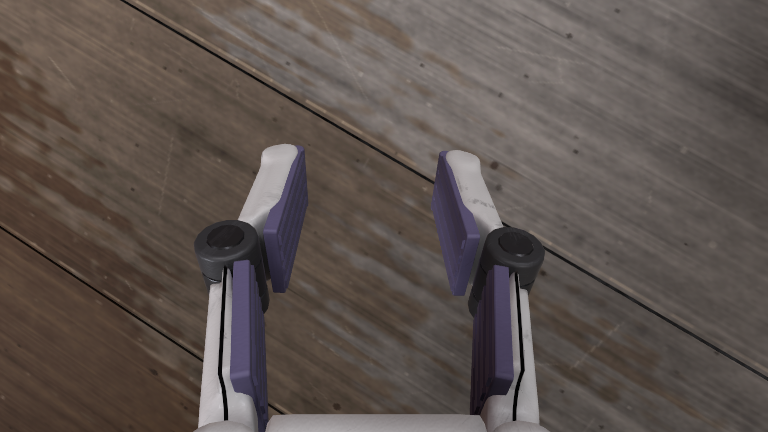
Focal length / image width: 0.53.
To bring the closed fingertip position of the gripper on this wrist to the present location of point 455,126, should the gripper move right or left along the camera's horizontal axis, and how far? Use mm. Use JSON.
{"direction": "right", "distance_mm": 54}

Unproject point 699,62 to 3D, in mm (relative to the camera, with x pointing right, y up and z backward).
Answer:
(202, 98, -266)

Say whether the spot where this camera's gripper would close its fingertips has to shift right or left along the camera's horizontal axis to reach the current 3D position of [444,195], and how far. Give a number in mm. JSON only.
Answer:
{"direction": "right", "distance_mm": 24}

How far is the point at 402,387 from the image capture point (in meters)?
0.314

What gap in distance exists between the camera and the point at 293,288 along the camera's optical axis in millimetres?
320

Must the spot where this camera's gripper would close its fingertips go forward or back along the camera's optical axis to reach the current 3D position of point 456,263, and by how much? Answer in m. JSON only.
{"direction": "back", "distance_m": 0.019}

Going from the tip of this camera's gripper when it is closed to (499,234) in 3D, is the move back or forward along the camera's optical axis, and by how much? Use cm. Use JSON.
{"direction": "back", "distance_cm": 3.0}

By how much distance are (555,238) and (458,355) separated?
11.0 centimetres

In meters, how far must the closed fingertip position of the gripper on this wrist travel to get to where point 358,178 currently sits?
0.171

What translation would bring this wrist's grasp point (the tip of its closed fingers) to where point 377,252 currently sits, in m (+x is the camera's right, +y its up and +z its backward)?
(-0.001, -0.032, -0.171)

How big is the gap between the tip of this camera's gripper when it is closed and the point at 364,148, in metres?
0.172

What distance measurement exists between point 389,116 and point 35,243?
0.317 meters

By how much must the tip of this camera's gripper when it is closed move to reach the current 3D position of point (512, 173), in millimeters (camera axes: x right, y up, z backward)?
(94, 25, -152)

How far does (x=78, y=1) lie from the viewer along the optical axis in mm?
325

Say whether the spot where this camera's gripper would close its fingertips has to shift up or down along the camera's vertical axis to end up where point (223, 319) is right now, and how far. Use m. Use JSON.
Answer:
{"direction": "down", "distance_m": 0.026}

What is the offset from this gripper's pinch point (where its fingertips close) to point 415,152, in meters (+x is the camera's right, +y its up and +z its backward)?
(0.027, 0.040, -0.161)

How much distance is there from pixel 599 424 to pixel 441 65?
278 millimetres

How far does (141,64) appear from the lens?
32.2 centimetres

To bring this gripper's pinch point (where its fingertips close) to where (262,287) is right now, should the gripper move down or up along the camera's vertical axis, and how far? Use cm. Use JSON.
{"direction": "down", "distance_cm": 2.4}

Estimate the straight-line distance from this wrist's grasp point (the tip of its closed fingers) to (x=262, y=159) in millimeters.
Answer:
37
